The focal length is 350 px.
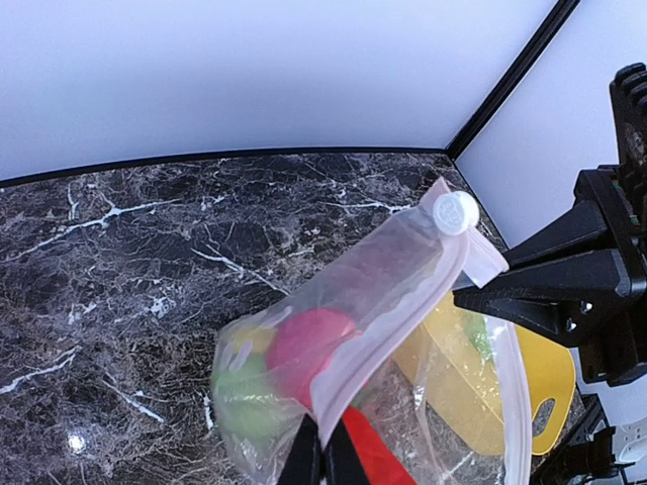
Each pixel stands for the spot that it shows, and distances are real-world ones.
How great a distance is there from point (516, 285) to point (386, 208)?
50.8cm

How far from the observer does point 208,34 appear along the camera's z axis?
1.300ft

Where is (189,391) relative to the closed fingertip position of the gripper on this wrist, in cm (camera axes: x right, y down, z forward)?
(-14.7, 11.6, 26.7)

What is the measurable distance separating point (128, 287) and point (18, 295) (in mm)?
161

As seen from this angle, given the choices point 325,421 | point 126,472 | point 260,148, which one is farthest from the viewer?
point 260,148

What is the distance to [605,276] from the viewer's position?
0.105 m

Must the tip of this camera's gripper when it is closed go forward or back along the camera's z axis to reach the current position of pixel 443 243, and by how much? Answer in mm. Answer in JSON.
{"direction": "forward", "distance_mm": 32}

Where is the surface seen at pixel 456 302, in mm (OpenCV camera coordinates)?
(69, 29, 159)

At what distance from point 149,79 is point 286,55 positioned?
0.680 ft

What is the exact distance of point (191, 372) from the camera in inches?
14.63

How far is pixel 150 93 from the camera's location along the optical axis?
1.426 feet

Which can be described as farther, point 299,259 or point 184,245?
point 299,259

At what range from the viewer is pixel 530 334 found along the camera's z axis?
18.98 inches

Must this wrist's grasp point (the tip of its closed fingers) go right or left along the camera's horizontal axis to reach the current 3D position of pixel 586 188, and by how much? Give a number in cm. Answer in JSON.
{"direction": "right", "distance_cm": 13.2}

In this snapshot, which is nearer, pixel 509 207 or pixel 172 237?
pixel 172 237

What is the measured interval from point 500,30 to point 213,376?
795 mm

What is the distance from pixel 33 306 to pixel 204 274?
240 mm

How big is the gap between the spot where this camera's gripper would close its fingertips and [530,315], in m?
0.120

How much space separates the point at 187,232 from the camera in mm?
467

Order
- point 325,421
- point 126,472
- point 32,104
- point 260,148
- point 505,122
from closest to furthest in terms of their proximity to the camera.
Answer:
point 325,421
point 126,472
point 32,104
point 260,148
point 505,122

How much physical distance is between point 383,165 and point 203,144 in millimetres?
360

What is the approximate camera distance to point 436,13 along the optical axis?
48.0 cm

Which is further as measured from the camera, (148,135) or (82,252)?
(148,135)

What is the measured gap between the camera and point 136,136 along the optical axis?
0.487 m

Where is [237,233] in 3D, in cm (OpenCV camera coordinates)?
(-11.2, -1.5, 49.4)

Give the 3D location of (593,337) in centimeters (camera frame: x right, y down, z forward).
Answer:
(14.0, 4.7, 13.0)

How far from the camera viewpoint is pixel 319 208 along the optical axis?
57.3 cm
